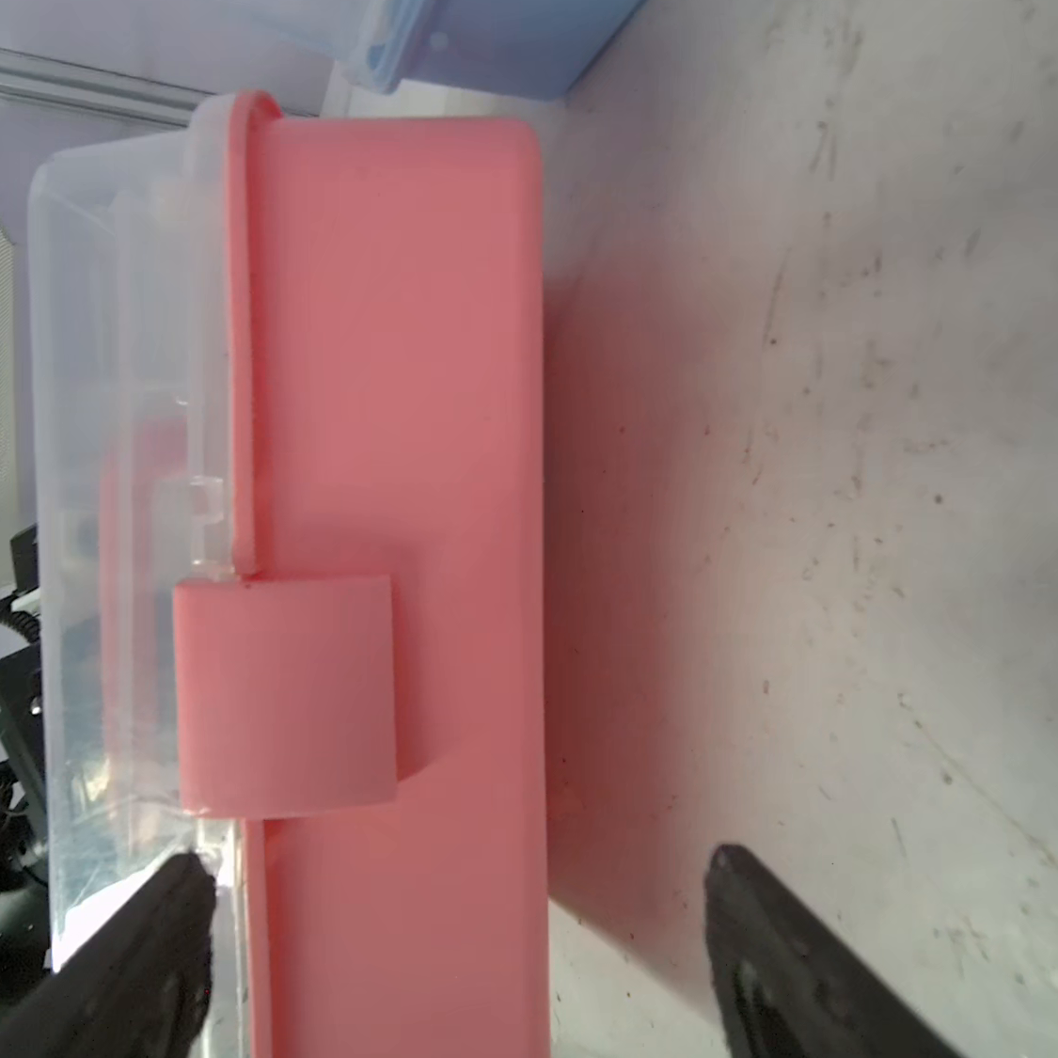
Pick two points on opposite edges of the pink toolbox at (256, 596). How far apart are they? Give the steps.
Physical span ≈ 12.3 cm
Edge pixels: (43, 599), (541, 594)
Span in the image = sqrt((541 - 43)^2 + (599 - 594)^2) = 498 px
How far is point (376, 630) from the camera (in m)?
0.13
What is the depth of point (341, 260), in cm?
13.8
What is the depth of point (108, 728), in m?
0.15
